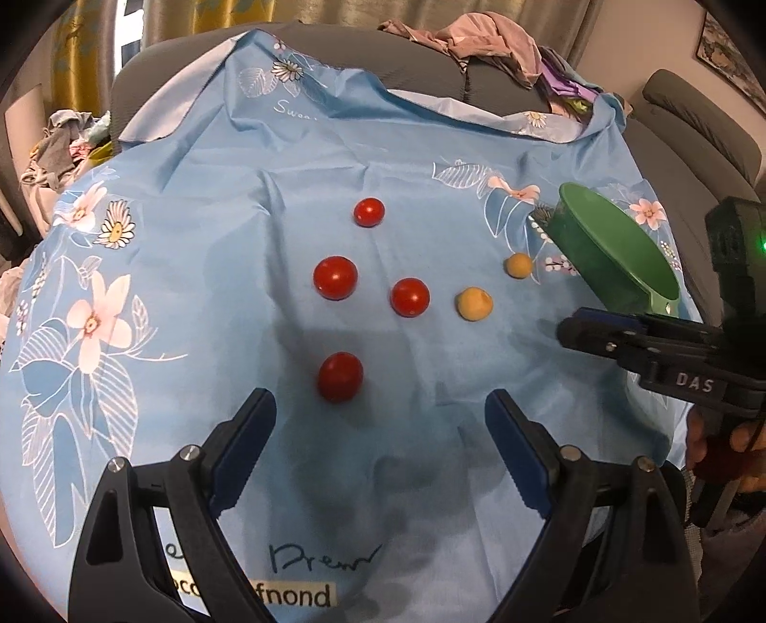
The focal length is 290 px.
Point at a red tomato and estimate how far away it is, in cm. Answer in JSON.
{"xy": [341, 373], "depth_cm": 15.8}
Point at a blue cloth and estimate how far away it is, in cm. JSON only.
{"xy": [168, 297], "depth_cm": 17.7}
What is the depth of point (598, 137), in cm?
53.8
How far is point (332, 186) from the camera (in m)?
0.28
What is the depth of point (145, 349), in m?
0.15
